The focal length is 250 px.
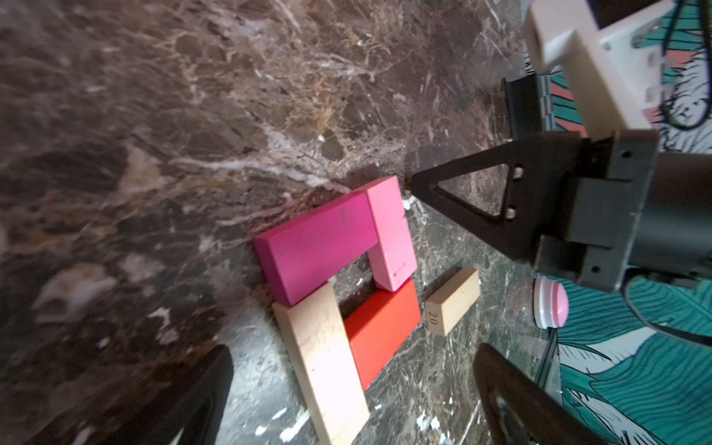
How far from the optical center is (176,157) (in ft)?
0.295

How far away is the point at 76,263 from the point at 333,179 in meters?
0.102

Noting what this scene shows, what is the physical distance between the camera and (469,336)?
25.6cm

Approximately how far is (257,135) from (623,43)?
0.178 meters

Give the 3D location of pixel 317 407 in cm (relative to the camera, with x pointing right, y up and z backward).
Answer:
(-1.4, -8.0, -11.1)

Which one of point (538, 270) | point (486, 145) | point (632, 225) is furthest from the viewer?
point (486, 145)

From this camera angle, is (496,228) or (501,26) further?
(501,26)

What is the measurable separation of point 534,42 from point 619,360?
0.683 m

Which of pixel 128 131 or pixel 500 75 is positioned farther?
pixel 500 75

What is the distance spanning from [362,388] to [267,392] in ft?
0.158

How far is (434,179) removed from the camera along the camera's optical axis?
16.3 cm

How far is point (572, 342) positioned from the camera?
56.0cm

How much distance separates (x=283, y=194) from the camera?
0.118 m

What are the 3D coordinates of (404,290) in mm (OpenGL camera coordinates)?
(34, -44, -155)

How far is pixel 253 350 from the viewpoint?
10.6 cm

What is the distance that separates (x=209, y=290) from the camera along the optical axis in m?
0.095

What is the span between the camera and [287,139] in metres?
0.121
